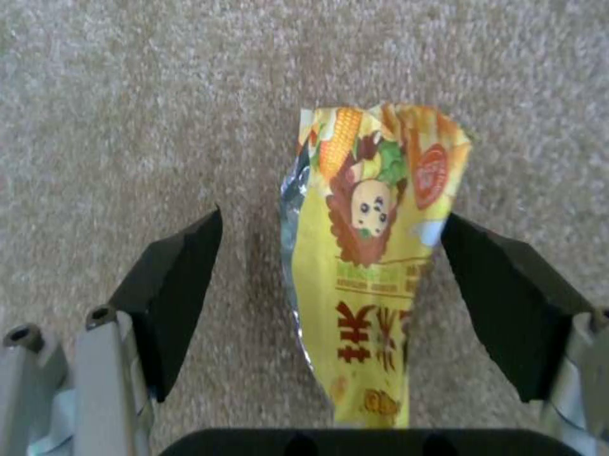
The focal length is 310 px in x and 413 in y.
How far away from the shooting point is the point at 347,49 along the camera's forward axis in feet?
0.504

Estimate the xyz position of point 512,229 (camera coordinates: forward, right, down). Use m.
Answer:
(0.135, 0.092, 0.000)

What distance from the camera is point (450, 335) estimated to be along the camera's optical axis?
13.2 centimetres

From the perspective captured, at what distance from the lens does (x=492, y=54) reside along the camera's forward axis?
0.478 feet

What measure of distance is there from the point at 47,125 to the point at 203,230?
0.401 ft

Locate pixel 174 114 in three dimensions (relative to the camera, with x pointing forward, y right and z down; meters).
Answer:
(0.161, -0.068, -0.045)

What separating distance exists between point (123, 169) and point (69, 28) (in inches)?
3.03

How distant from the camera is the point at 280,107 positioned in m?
0.153

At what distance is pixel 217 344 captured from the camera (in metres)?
0.144

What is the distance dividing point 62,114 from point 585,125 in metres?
0.260

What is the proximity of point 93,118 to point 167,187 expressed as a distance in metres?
0.055

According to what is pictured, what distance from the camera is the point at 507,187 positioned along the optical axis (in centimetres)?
13.7

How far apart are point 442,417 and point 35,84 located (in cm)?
24.6

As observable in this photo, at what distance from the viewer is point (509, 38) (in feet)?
0.479

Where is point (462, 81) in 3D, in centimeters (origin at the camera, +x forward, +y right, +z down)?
(14.5, 7.5, -5.3)

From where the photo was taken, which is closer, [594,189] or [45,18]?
[594,189]

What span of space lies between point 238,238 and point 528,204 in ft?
0.433

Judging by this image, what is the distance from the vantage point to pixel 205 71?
163mm

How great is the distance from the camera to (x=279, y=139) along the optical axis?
0.151m

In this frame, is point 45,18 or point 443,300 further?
point 45,18

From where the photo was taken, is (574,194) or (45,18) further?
(45,18)
